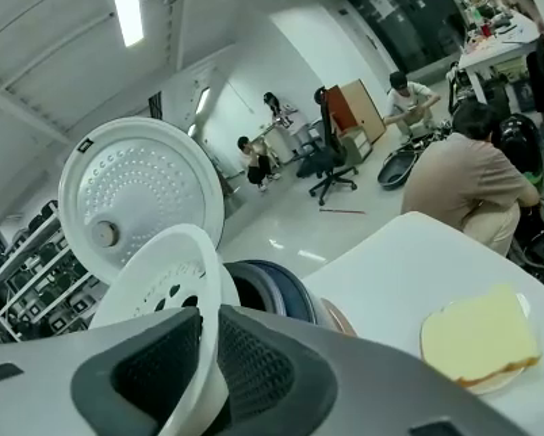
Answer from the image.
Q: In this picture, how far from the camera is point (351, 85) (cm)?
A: about 265.1 centimetres
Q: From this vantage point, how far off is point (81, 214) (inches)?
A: about 9.0 inches
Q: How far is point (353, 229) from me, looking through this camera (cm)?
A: about 176.3 centimetres
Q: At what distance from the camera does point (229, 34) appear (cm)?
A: about 272.4 centimetres
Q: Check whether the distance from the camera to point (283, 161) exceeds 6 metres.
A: nope
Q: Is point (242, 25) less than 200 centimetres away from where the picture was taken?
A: nope
